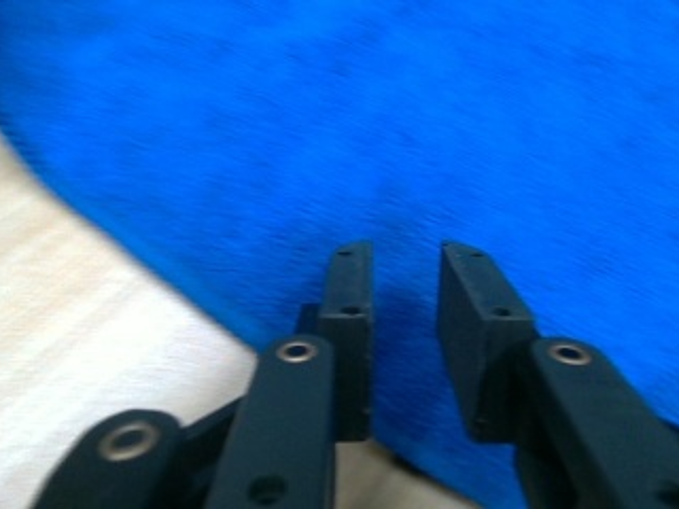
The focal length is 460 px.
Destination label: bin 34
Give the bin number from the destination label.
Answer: Bin 34
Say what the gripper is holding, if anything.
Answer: The gripper isn't holding anything; there is an open gap between its fingers.
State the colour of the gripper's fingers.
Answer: The gripper's fingers are black.
For this image, determine the depth of pixel <196, 429>. I need it in millimetres. A rough figure will do.
Answer: 61
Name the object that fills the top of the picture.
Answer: It is a soft cloth that looks like a towel.
Is pixel <79, 304> further back in the scene than the blue cloth at <506, 136>? True or false?
Answer: false
